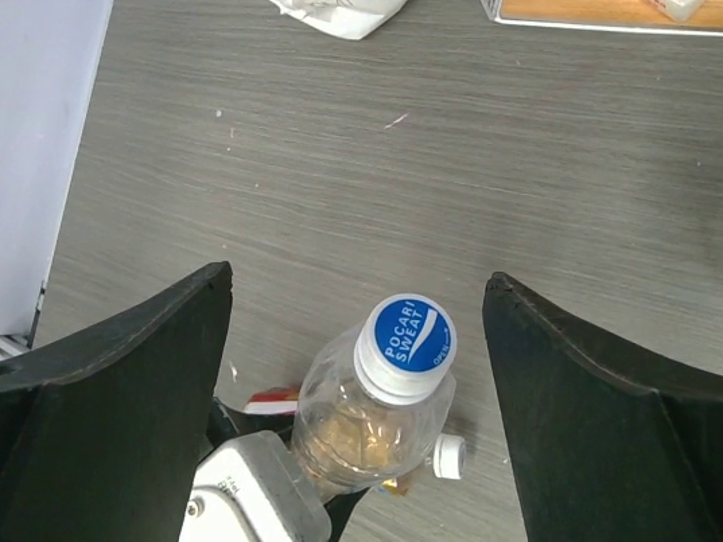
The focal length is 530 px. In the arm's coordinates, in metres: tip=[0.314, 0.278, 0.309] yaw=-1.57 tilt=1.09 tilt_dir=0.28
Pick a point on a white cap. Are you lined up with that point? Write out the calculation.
White cap: at (405, 347)
Spot straight below the gripper: (534, 291)
Offset right in the image ≈ 0.008 m (measured parallel to the ground, though from here the point appears left of the landing spot)
Offset up in the image ≈ -0.019 m
Image right, in the arm's axes = (cos(yaw), sin(yaw)) = (cos(-1.57), sin(-1.57)) = (0.001, -1.000)
Image up, in the arm's axes = (-sin(yaw), cos(yaw)) = (1.000, 0.001)
Move = offset right × image right + offset up × image up = 0.008 × (0.001, -1.000) + (-0.019) × (1.000, 0.001) = (-0.019, -0.008) m
Goal = tip + move = (0.314, 0.278) + (-0.019, -0.008) = (0.295, 0.270) m
Length of the move = √((-0.019)² + (-0.008)²) = 0.021 m
Lined up (within 0.02 m)? 0.021 ≥ 0.02, so no
